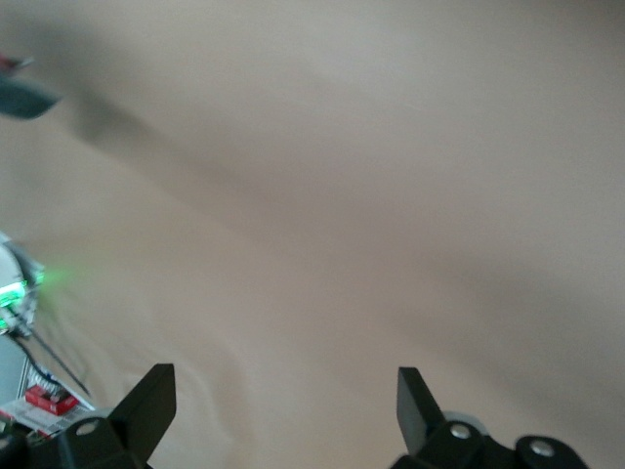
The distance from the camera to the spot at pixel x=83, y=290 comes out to 826 mm.
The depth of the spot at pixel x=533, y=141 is 465 mm.
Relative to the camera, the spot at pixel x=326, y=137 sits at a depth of 563 mm.
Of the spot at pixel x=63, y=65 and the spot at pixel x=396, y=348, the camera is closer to the spot at pixel x=396, y=348.
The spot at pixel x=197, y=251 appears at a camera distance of 691 mm.
